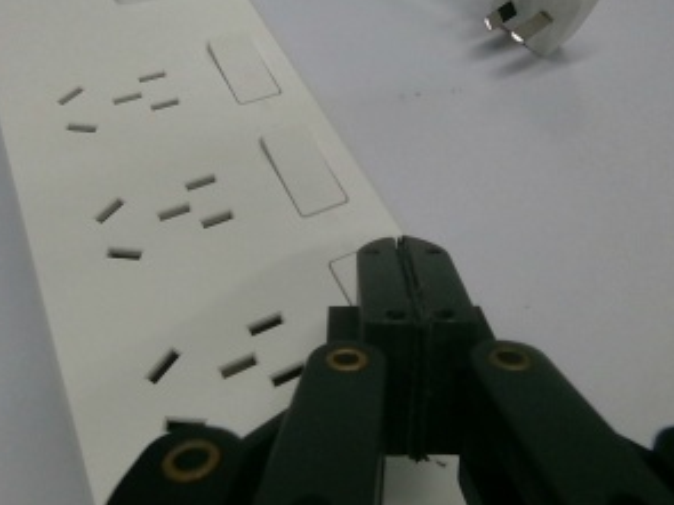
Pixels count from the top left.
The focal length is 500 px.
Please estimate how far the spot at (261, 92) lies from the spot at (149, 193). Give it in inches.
1.9

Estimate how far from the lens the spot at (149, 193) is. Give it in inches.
5.0

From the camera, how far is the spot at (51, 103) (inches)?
5.5

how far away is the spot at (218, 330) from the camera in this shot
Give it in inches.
4.4

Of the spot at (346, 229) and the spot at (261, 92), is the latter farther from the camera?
yes

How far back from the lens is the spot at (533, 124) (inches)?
7.4

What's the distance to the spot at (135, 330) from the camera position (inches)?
4.3

